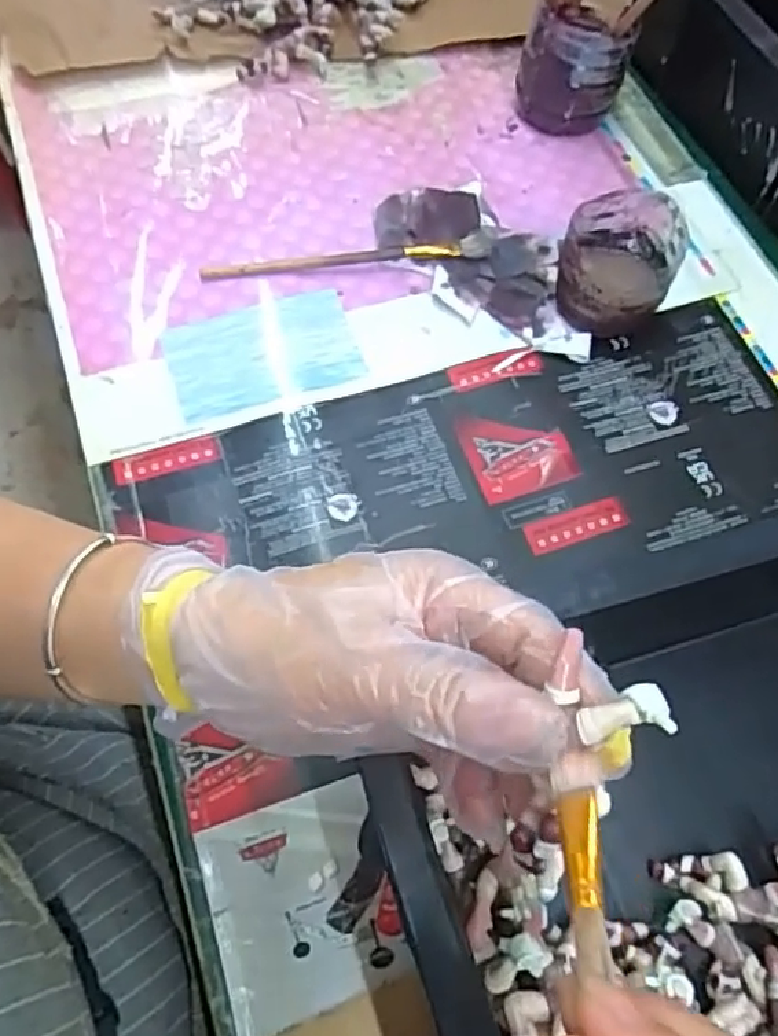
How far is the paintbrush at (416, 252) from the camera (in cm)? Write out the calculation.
Edge pixels: (206, 280), (492, 244)
True size parallel to the image plane ≈ 17.7 cm
Size in pixels = √((492 - 206)² + (280 - 244)²) = 288 px
Focal length ≈ 810 px
Depth = focal length · true size / size in pixels = 810 · 17.7 / 288 = 49.8 cm
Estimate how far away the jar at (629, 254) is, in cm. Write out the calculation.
Edge pixels: (616, 190), (616, 337)
True size parallel to the image plane ≈ 8.7 cm
Size in pixels = 337 - 190 = 147 px
Depth = focal length · true size / size in pixels = 810 · 8.7 / 147 = 47.9 cm
